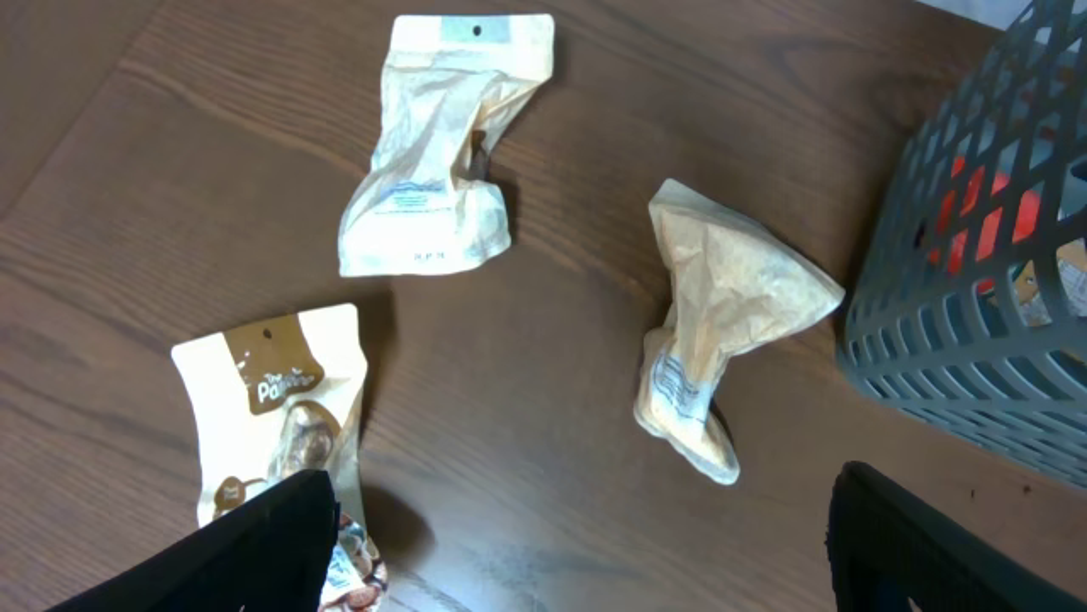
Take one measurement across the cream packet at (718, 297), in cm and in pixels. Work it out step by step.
Actual span: about 16.9 cm
Endpoints: (644, 425), (760, 227)
Span in pixels = sqrt((760 - 644)^2 + (425 - 227)^2) = 229 px
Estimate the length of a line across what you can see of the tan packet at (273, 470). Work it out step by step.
Actual span: about 11.3 cm
Endpoints: (202, 482), (356, 458)
Span in pixels = sqrt((356 - 202)^2 + (482 - 458)^2) = 156 px
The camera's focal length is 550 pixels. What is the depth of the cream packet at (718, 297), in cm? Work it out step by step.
Distance from the camera = focal length * actual span / span in pixels = 550 * 16.9 / 229 = 40.6 cm
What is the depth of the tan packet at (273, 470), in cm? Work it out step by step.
Distance from the camera = focal length * actual span / span in pixels = 550 * 11.3 / 156 = 39.8 cm
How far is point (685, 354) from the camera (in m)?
0.35
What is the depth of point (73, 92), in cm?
47.4
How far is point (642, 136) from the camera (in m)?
0.46
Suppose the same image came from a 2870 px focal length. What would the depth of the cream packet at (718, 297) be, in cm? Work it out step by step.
Distance from the camera = focal length * actual span / span in pixels = 2870 * 16.9 / 229 = 211.8 cm
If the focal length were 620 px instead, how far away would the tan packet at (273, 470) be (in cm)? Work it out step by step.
Distance from the camera = focal length * actual span / span in pixels = 620 * 11.3 / 156 = 44.9 cm
